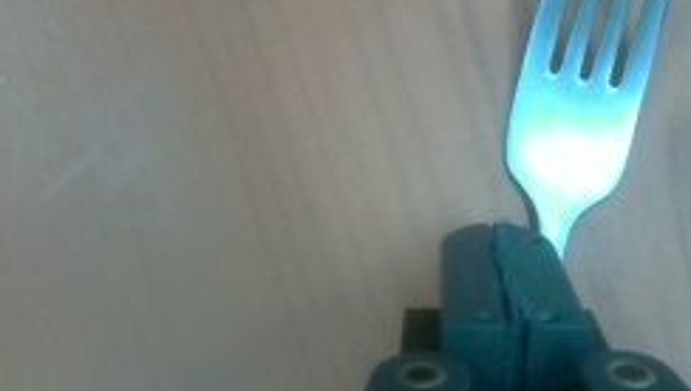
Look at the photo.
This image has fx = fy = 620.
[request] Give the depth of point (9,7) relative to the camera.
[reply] The depth is 5 in.
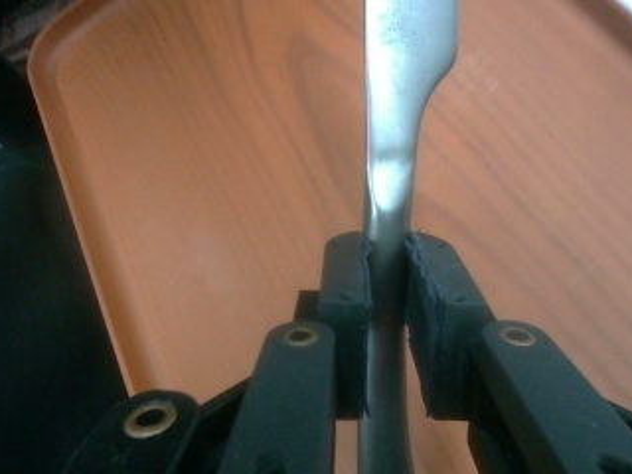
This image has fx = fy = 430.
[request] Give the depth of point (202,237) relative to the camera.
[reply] The depth is 8 in.
